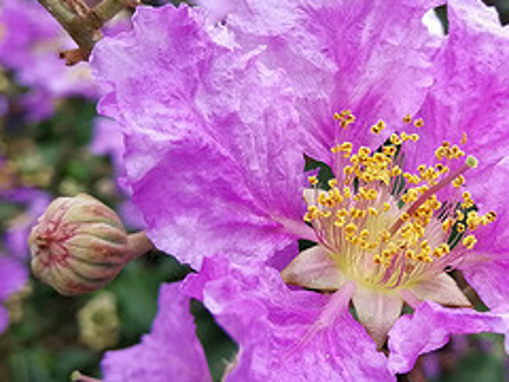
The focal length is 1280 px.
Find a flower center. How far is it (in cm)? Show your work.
Location: (389, 223)
Edges: (355, 310), (423, 122)
Apparent span = √((423 - 355)² + (310 - 122)²) = 200 px
Actual span ≈ 2.3 cm
Depth = focal length · actual span / apparent span = 1280 · 2.3 / 200 = 14.7 cm
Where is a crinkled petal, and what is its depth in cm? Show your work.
Location: (202, 139)
Edges: (138, 9), (266, 262)
Apparent span = √((266 - 138)² + (262 - 9)²) = 284 px
Actual span ≈ 2.9 cm
Depth = focal length · actual span / apparent span = 1280 · 2.9 / 284 = 13.1 cm
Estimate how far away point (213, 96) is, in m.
0.132
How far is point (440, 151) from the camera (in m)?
0.148
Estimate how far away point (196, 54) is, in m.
0.130
